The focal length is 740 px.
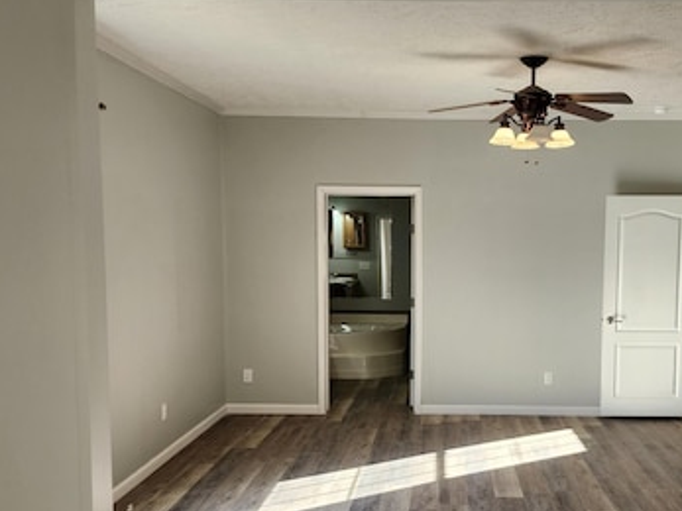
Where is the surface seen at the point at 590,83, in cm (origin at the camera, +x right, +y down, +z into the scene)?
(182, -125, 531)

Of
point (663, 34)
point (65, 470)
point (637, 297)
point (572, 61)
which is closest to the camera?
point (65, 470)

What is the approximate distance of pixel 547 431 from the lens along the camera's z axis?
19.7 ft

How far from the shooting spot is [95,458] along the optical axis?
2.93 meters

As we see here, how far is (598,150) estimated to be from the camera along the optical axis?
650 cm

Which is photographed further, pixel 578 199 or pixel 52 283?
pixel 578 199

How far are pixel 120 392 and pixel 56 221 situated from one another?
2.12 metres

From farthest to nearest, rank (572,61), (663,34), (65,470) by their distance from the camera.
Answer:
(572,61) → (663,34) → (65,470)

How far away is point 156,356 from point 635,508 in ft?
11.1

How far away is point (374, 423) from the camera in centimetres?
648

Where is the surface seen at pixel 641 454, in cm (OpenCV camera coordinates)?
(227, 150, 520)

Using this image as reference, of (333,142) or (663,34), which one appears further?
(333,142)

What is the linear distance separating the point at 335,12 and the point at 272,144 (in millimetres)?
3147

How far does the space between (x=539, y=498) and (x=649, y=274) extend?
112 inches

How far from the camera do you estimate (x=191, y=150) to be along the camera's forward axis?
629 cm

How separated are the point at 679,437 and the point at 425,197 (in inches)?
120

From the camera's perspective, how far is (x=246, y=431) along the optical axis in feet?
20.7

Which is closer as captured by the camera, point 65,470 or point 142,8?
point 65,470

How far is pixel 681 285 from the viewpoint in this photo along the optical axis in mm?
6257

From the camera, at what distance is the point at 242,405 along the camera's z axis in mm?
6953

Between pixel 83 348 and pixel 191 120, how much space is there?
3668mm

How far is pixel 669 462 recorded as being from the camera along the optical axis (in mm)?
4978

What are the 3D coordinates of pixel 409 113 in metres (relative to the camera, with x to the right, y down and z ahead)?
(0.63, -1.25, 6.66)
